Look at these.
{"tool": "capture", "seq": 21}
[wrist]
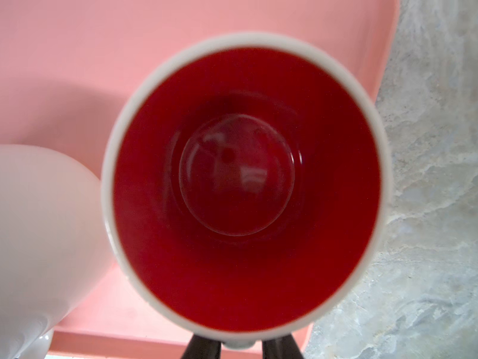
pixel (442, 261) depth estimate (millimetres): 161
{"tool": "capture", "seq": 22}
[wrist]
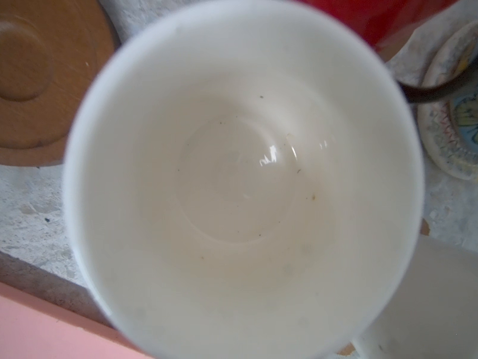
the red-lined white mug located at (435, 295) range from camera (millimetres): 78
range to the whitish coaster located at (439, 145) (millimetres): 139
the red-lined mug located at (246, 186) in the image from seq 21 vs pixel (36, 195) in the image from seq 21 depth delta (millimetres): 40
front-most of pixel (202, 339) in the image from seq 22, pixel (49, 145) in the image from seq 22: pixel (202, 339) in the image from seq 22
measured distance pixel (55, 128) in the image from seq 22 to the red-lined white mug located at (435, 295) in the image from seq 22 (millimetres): 206
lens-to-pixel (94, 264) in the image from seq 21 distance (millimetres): 110
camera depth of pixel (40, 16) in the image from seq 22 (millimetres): 118
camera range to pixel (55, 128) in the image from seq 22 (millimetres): 122
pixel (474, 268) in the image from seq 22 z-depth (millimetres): 80
